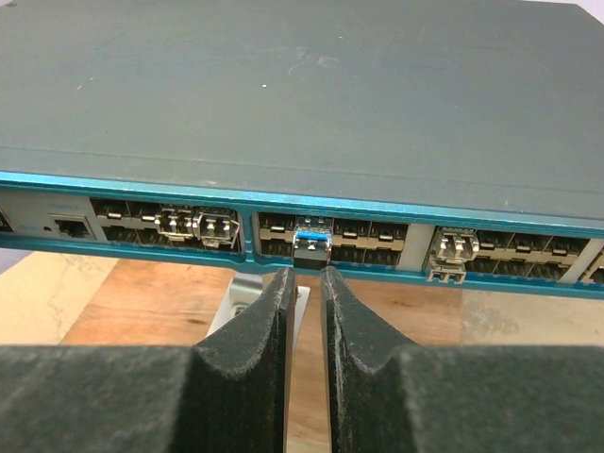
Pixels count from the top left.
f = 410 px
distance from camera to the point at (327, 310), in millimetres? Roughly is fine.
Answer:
119
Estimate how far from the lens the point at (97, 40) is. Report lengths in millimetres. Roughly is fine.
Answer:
250
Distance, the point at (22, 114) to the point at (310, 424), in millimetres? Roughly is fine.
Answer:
333
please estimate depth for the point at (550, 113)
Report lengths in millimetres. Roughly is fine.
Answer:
201
